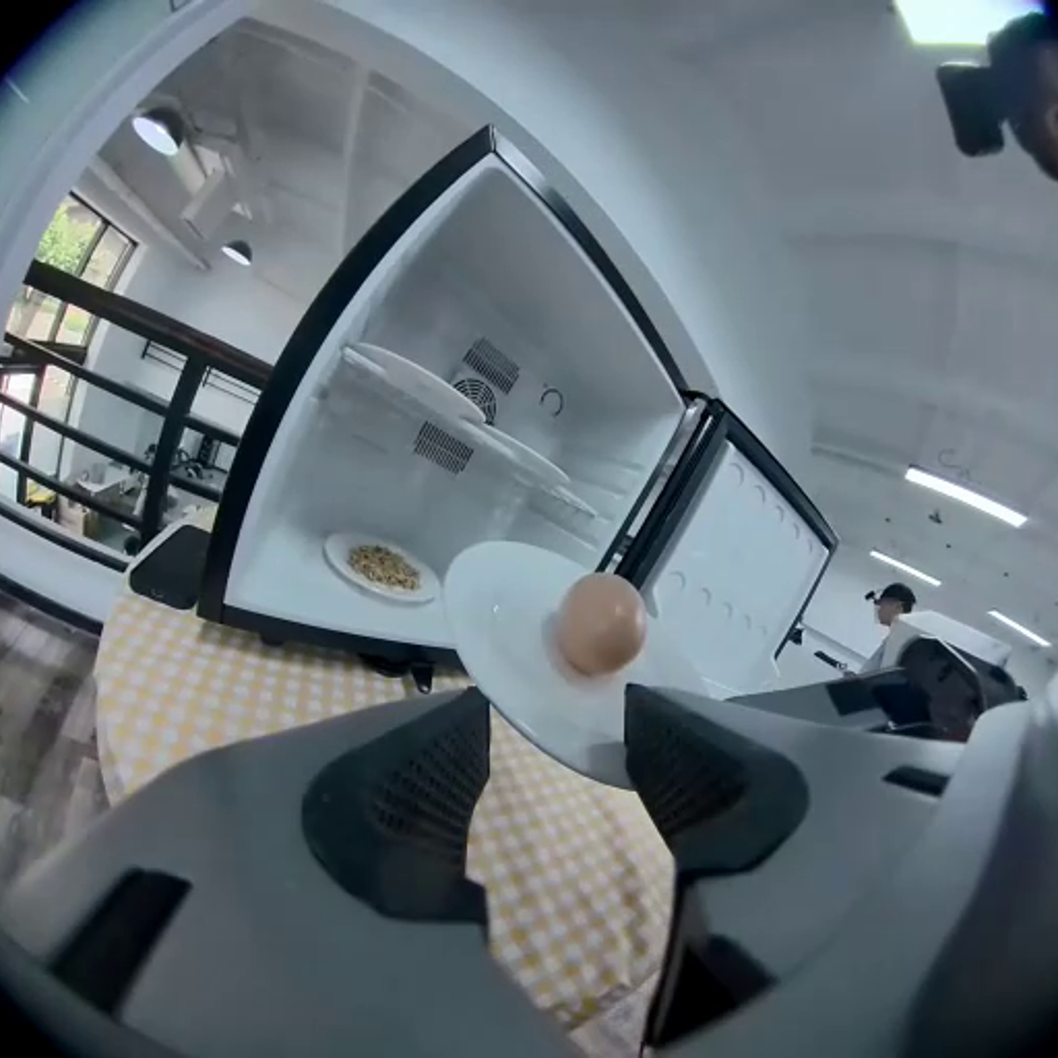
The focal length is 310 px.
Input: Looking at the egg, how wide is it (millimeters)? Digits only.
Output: 36
